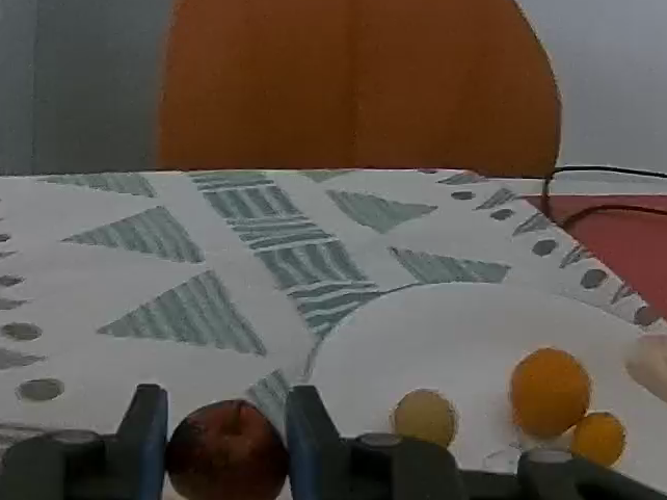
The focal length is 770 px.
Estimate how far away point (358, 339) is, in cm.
32.6
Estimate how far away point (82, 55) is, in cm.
167.6
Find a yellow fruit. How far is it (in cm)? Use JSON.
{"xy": [426, 416], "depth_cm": 30.1}
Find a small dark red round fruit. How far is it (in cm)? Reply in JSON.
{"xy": [224, 458], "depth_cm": 12.4}
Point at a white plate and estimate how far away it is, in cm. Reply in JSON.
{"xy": [455, 341], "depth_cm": 35.2}
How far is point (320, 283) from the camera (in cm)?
42.3
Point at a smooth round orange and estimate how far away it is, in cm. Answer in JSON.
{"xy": [548, 383], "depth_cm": 31.0}
